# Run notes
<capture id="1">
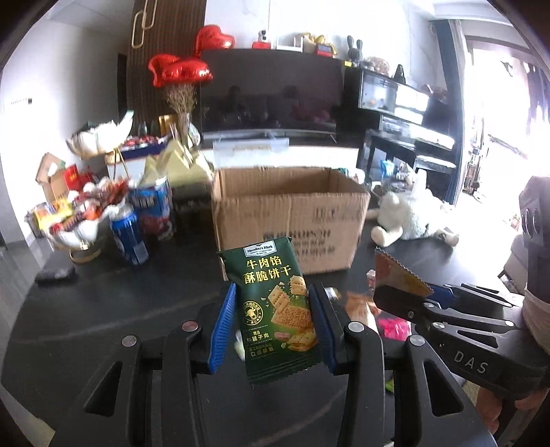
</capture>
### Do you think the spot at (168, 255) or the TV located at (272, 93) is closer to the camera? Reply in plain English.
Closer: the spot at (168, 255)

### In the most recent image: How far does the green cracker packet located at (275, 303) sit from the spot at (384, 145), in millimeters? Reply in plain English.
Close to 2165 mm.

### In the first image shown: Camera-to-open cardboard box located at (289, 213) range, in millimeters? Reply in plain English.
Close to 283 mm.

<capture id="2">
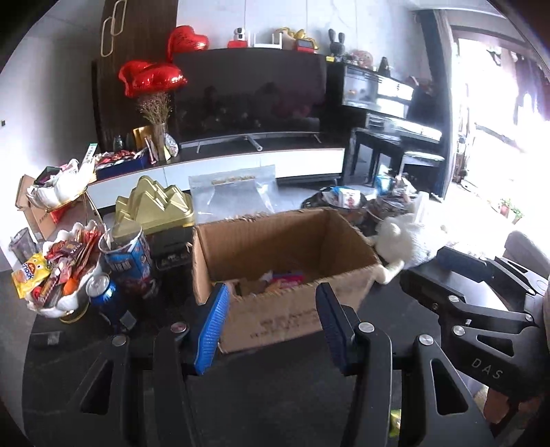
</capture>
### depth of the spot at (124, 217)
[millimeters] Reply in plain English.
The spot at (124, 217) sits about 379 mm away.

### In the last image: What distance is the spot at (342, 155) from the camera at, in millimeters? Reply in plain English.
Somewhere near 1499 mm.

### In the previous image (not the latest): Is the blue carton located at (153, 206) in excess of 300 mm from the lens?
Yep

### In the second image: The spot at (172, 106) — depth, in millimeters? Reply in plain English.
Looks like 1168 mm.

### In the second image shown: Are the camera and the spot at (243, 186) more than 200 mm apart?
Yep

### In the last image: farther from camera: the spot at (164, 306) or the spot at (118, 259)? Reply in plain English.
The spot at (164, 306) is further.

